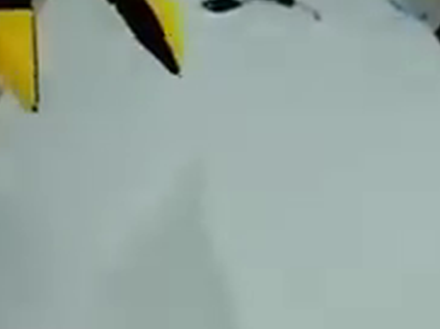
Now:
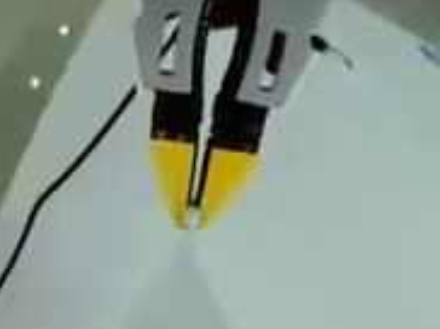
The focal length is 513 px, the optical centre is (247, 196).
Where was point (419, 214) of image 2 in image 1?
[400, 159]
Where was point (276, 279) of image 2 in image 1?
[259, 228]
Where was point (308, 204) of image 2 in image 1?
[286, 154]
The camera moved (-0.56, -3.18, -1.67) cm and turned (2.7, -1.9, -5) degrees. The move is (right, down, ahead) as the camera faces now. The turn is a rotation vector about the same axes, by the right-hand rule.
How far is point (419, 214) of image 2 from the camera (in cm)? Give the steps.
In image 1: (400, 159)
Lens distortion: too large to triangulate
Estimated depth ≈ 88.4 cm
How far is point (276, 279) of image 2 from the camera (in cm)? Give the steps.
In image 1: (259, 228)
Lens distortion: small
Corrected for the turn = (259, 228) rotated by (-2.7, 1.9, 5) degrees = (272, 254)
Shift in y = 254 - 279 = -25 px
Pixels from centre = 254 - 196 = 58 px
Depth = (focal length × move down - pixels from centre × move ahead) / shift = (513 × (-3.18) - 58 × (-1.67)) / (-25) = (-1631.34 - (-96.86)) / (-25) = -1534.48 / (-25) = 61.4 cm
